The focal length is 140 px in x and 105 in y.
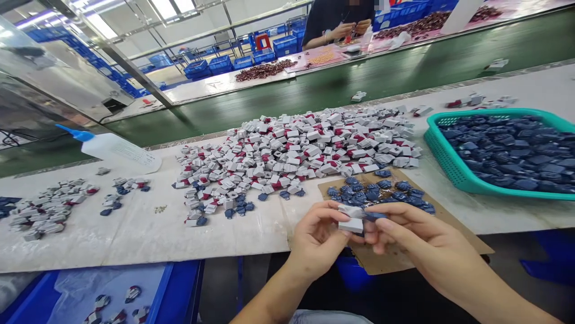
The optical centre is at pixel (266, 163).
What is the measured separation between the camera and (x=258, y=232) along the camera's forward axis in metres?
0.254

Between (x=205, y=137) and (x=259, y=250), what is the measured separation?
451 mm

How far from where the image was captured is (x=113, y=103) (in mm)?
1072

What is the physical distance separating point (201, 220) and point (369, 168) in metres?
0.353

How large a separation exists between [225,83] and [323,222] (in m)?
1.042

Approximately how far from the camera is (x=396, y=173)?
0.886 ft

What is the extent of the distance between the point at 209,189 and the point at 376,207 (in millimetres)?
300

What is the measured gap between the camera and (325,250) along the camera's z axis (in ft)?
0.516

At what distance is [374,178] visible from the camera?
27.3 centimetres

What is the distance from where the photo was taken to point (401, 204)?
6.06 inches

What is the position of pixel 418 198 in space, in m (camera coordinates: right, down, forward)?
(0.236, 0.072, 0.221)

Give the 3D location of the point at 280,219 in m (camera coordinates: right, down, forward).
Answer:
(0.024, 0.136, 0.262)

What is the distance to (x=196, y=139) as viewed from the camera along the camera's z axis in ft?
1.628

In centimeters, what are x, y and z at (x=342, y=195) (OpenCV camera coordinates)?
(13.4, 7.4, 25.4)

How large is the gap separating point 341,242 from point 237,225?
18.3 centimetres

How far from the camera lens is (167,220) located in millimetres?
315

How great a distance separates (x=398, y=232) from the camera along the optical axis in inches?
5.36
